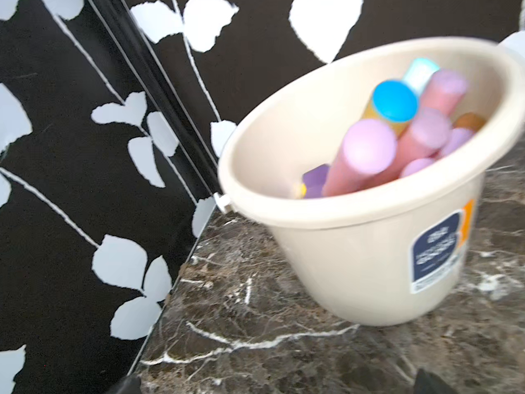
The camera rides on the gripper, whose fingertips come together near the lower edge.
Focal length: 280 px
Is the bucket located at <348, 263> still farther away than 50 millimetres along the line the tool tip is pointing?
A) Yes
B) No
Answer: A
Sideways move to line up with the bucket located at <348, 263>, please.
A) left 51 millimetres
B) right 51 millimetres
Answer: B
